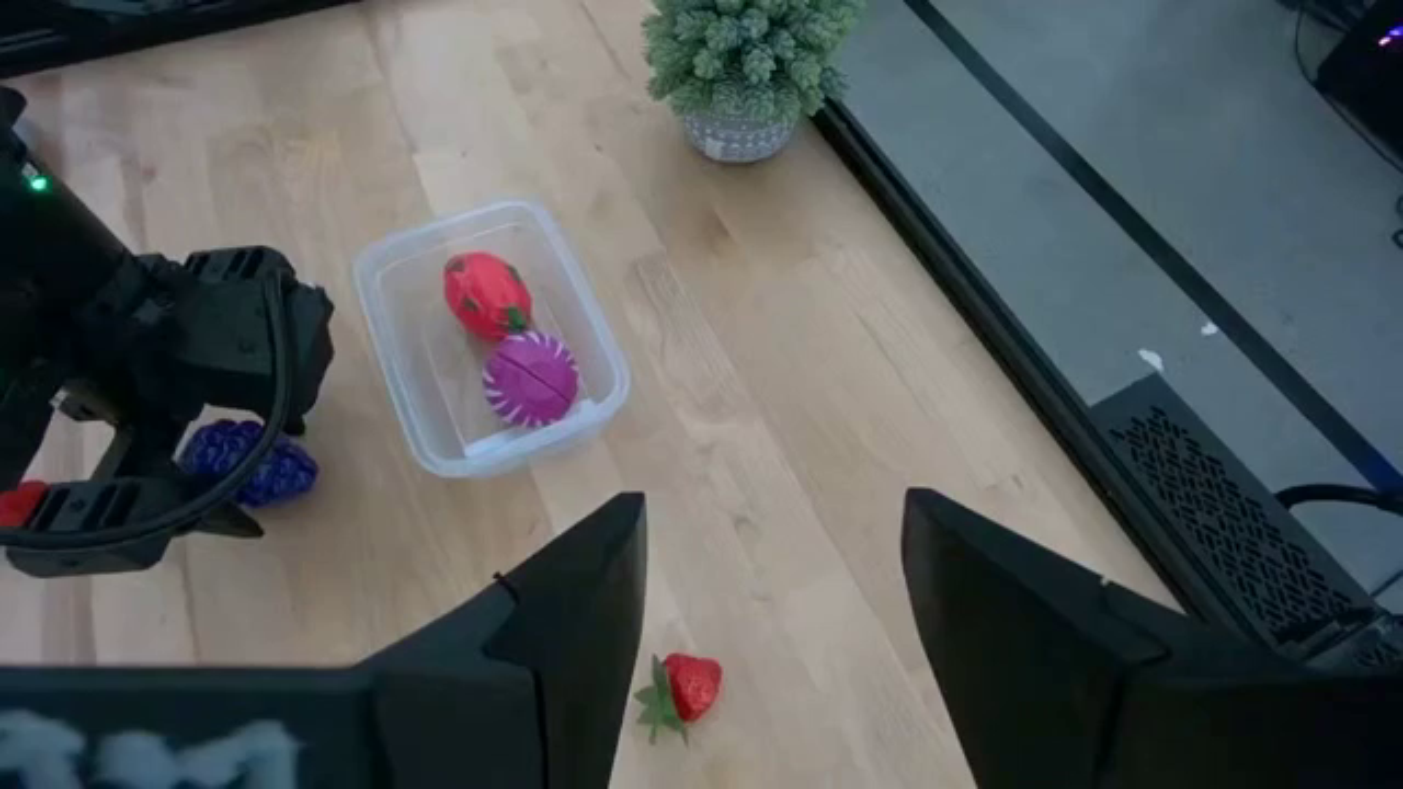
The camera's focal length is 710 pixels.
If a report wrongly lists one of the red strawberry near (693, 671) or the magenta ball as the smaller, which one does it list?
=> the magenta ball
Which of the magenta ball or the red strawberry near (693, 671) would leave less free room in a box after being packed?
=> the magenta ball
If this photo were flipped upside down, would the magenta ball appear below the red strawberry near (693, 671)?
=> yes
